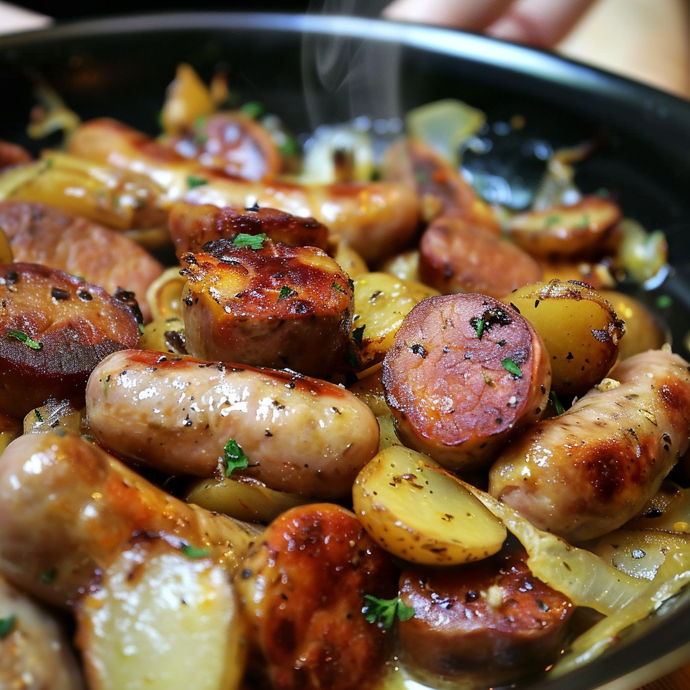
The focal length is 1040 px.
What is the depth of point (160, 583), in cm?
18.8
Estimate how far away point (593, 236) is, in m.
0.32
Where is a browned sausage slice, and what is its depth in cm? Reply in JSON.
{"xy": [465, 378], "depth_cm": 21.0}
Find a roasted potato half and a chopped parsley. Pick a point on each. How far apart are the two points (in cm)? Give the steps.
Roasted potato half: pixel (423, 511), depth: about 20.0 cm
Chopped parsley: pixel (385, 610), depth: about 19.9 cm
Offset across the image: about 2.0 cm
Depth offset = 20.0 - 19.9 = 0.1 cm
Distance = sqrt(offset across the image^2 + depth offset^2) = sqrt(2.0^2 + 0.1^2) = 2.0 cm
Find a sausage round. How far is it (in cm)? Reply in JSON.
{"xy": [237, 412], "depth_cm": 20.0}
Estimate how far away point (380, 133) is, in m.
0.39
